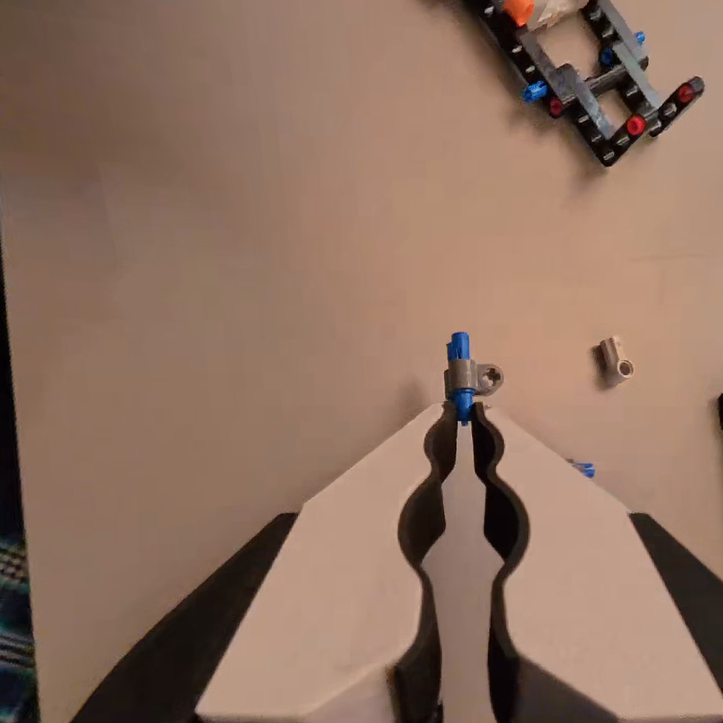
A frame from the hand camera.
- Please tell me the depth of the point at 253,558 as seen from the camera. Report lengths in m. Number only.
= 0.085
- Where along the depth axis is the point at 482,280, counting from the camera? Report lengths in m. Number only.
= 0.188
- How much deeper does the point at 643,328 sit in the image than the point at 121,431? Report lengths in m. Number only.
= 0.041
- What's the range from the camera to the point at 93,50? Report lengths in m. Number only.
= 0.187
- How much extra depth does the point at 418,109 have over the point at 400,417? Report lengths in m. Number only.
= 0.035
